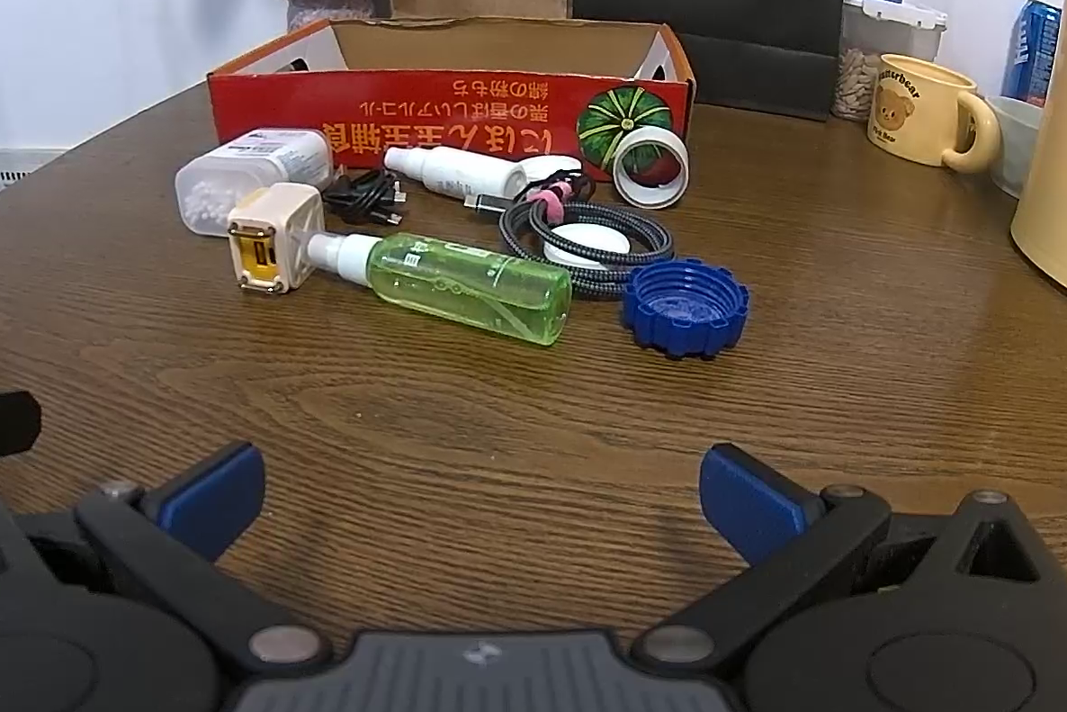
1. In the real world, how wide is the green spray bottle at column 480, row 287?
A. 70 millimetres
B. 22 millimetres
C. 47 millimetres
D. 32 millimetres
D. 32 millimetres
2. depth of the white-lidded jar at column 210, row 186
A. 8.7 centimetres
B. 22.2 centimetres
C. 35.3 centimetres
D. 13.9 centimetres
C. 35.3 centimetres
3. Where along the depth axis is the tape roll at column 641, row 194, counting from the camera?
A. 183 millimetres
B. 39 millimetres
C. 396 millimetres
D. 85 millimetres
C. 396 millimetres
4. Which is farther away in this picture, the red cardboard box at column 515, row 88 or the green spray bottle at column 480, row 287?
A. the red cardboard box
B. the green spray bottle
A. the red cardboard box
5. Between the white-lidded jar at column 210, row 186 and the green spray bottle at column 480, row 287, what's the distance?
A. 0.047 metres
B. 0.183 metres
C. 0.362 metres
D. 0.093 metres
B. 0.183 metres
